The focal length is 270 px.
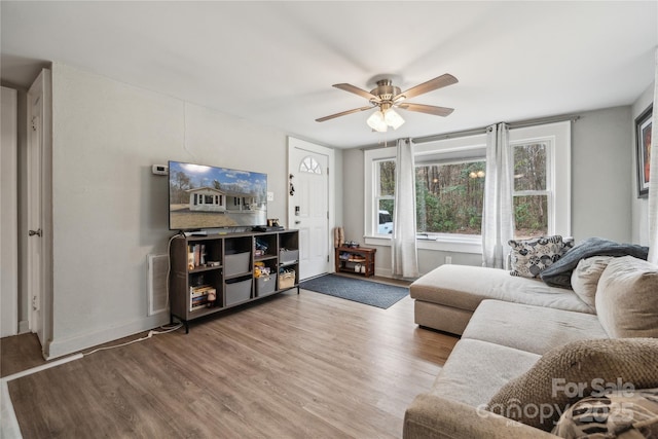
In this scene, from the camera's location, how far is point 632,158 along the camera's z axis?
2.86 meters

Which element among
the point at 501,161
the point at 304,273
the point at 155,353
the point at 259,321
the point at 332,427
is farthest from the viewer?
the point at 304,273

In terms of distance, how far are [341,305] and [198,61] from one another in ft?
9.11

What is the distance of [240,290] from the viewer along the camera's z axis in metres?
2.94

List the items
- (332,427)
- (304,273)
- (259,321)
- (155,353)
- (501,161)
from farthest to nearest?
(304,273) → (501,161) → (259,321) → (155,353) → (332,427)

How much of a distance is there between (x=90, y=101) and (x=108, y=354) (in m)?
2.07

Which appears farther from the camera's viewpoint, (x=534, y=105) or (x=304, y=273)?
(x=304, y=273)

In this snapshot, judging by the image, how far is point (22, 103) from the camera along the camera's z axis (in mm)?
2449

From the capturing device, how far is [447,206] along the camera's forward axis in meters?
4.20

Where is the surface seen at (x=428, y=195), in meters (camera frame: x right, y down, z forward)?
(1.61, -0.38, 4.37)

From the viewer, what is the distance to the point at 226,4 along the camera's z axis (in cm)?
150

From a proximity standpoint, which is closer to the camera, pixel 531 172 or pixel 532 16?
pixel 532 16

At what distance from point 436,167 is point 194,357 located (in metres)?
3.99

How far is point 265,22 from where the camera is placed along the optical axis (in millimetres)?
1642

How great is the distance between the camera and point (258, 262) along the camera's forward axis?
11.0 ft

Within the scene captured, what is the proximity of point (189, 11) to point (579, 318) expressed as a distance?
3.05m

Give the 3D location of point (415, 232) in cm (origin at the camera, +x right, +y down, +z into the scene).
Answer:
(139, 21, 429)

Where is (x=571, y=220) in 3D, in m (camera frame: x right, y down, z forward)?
(2.90, 0.01, 3.22)

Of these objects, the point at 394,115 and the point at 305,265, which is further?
the point at 305,265

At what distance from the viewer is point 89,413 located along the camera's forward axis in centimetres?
152

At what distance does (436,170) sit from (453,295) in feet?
8.11

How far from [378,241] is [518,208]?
6.89ft

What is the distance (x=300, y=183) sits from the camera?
4254 millimetres
